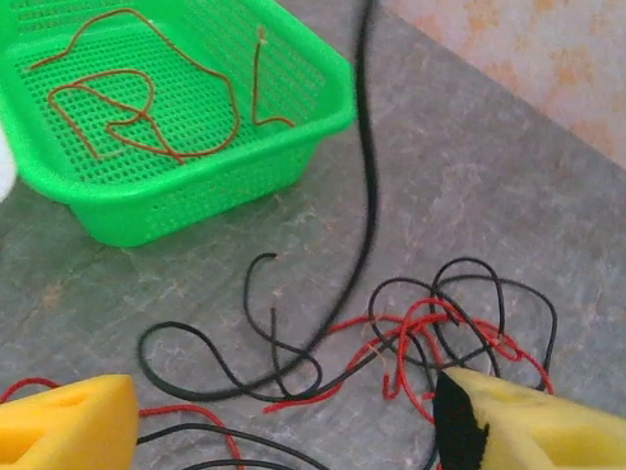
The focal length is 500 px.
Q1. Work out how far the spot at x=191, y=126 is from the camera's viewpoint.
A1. Close to 467 mm.

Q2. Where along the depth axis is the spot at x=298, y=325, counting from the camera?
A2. Roughly 362 mm.

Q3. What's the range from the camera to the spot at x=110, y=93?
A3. I'd say 478 mm.

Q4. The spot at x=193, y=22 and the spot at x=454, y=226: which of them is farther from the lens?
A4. The spot at x=193, y=22.

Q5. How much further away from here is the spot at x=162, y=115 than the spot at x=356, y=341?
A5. Roughly 108 mm farther from the camera.

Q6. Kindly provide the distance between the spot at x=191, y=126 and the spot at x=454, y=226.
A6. My estimate is 259 mm.

